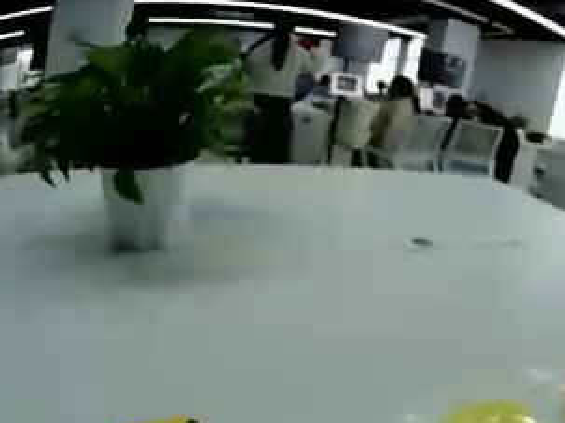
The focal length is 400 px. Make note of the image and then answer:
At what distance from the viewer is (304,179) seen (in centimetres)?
103.5

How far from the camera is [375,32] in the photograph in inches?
131.33

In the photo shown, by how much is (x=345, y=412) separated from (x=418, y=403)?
6.9cm

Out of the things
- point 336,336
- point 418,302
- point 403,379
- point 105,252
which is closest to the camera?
point 403,379

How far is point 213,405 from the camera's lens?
312 millimetres

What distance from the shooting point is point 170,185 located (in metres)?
0.56

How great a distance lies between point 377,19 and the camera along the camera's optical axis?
661.8cm

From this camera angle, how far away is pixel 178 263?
55.4cm

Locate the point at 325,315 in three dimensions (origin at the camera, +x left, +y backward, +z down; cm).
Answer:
(-4.7, -45.0, 12.1)

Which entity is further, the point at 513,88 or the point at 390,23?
the point at 390,23

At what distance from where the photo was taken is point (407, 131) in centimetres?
267.9

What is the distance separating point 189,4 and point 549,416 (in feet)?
24.14

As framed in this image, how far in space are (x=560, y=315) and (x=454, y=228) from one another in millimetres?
349

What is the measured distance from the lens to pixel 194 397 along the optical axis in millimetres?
319

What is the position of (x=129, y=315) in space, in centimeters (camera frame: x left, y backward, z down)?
(18.6, -42.9, 11.2)

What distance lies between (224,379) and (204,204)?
1.620 ft

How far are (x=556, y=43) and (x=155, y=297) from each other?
6509 mm

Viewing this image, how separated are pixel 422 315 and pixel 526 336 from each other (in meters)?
0.14

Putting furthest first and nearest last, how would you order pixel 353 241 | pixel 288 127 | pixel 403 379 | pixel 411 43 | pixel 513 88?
1. pixel 411 43
2. pixel 513 88
3. pixel 288 127
4. pixel 353 241
5. pixel 403 379

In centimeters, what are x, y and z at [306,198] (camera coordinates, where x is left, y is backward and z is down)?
(-5.3, -87.8, -2.8)

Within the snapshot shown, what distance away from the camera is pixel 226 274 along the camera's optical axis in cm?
53.1

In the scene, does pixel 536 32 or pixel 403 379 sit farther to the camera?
pixel 536 32

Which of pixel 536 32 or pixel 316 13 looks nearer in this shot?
pixel 536 32
